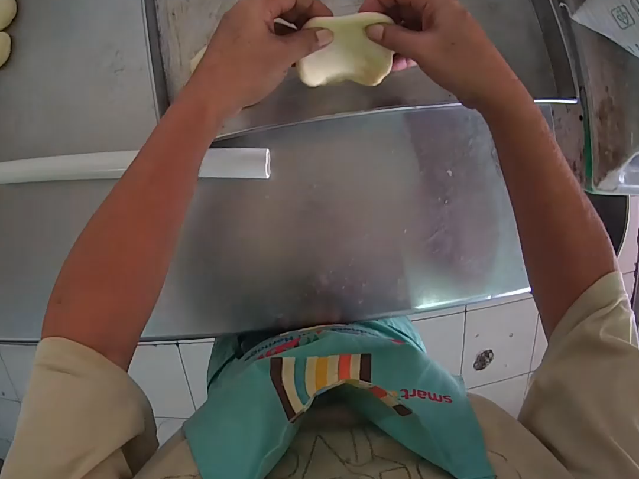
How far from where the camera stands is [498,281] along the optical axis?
1.458ft

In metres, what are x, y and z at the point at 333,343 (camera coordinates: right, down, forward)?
(0.014, 0.093, 0.319)

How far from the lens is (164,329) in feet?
1.429

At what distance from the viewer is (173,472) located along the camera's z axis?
0.194 m

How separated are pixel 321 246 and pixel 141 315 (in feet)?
0.725

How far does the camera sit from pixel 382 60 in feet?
1.002

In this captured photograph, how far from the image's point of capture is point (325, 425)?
274 mm

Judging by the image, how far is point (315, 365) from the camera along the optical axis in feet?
1.037

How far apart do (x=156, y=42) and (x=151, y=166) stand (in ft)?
0.777

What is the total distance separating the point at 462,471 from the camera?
7.38 inches

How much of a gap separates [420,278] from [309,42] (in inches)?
11.62

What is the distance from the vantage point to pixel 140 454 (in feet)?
0.767

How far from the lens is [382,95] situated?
43.0 cm

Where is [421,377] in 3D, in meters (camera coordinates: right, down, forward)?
(0.090, 0.118, 0.289)

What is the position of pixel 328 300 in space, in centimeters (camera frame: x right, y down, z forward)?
(1.1, 7.3, 43.7)

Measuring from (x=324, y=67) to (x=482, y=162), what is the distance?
0.218 metres
